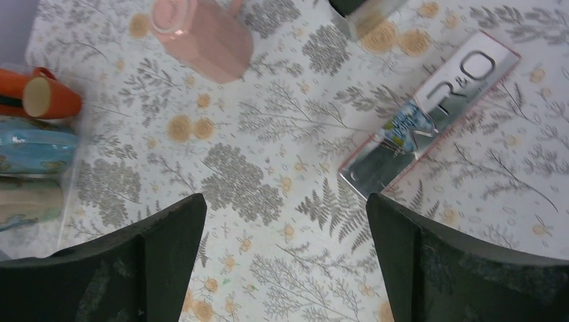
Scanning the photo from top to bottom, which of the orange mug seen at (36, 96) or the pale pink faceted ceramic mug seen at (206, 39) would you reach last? the orange mug
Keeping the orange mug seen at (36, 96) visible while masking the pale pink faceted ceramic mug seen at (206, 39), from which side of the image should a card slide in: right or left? right
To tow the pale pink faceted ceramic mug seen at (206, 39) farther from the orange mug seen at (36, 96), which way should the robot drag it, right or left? right
